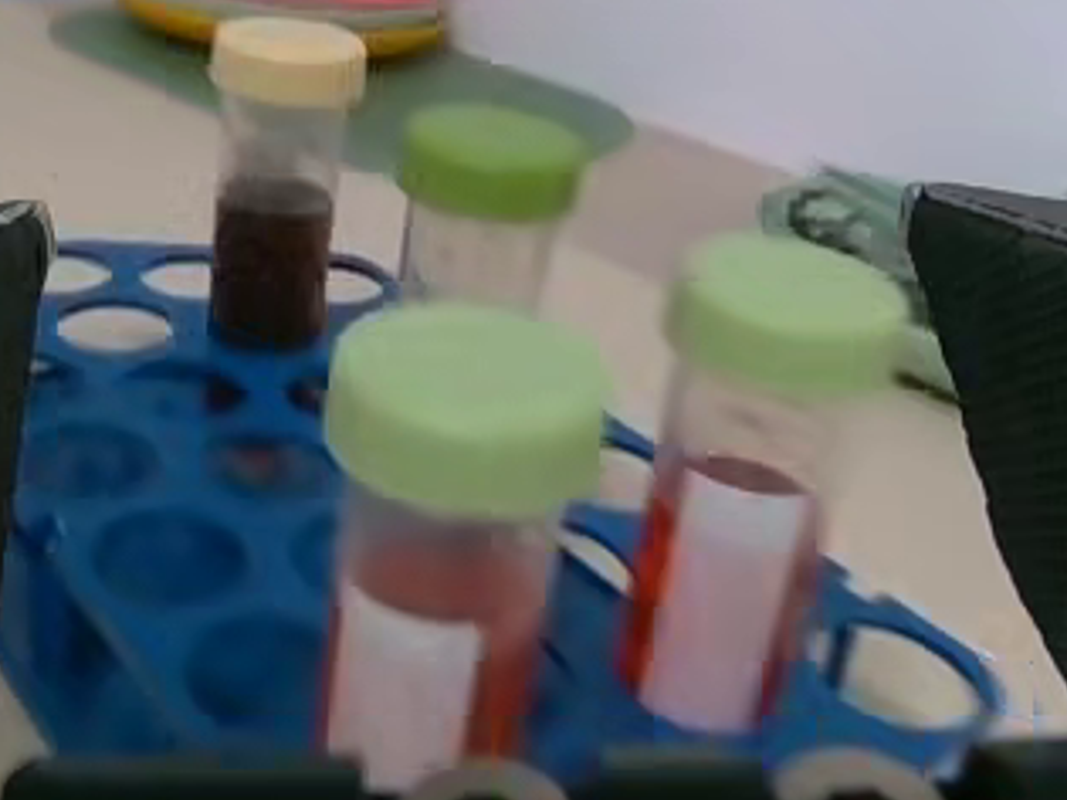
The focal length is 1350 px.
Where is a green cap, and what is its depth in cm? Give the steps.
Position in the image: (462, 411)
Endpoints: (330, 395), (602, 429)
Size in the image = sqrt((602 - 330)**2 + (429 - 395)**2) = 274 px
Actual size ~ 3.2 cm
Depth = focal length * actual size / size in the image = 1350 * 3.2 / 274 = 15.8 cm
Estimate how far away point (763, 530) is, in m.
0.200
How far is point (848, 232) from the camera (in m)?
0.487
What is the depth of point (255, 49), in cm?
28.8
